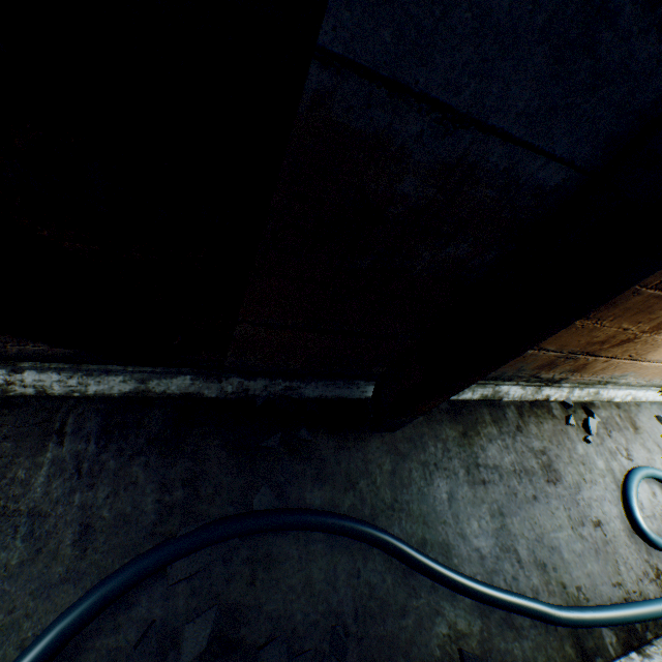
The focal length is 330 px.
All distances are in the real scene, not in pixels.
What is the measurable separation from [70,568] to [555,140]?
218 cm

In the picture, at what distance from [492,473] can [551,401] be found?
1132mm

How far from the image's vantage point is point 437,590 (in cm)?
170

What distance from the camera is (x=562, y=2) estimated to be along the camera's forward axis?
67 cm

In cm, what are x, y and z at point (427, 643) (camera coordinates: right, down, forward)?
(45, 147, 155)

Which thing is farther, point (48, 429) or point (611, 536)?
point (611, 536)

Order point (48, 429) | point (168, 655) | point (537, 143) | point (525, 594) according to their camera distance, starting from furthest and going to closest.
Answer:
point (525, 594) → point (48, 429) → point (168, 655) → point (537, 143)

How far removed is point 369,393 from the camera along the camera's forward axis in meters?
2.14

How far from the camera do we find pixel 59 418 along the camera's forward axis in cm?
150

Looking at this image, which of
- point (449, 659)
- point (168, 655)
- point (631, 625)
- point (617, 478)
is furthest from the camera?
point (617, 478)

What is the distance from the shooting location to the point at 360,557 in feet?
5.41

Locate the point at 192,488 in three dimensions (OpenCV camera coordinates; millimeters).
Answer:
(-642, 734, 1540)

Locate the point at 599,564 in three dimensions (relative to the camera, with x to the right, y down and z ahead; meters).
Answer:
(1.75, 1.52, 2.16)

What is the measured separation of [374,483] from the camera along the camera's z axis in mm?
1888

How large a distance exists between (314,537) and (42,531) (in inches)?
43.9

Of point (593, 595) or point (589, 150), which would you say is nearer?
point (589, 150)

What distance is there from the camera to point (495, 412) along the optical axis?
2578 mm

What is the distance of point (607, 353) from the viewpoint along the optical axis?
2381 millimetres

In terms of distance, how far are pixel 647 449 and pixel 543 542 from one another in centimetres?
186

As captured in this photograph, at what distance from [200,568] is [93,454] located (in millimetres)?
678

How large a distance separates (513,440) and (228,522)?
6.88 ft

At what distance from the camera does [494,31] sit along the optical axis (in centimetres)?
69

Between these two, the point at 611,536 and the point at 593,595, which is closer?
the point at 593,595
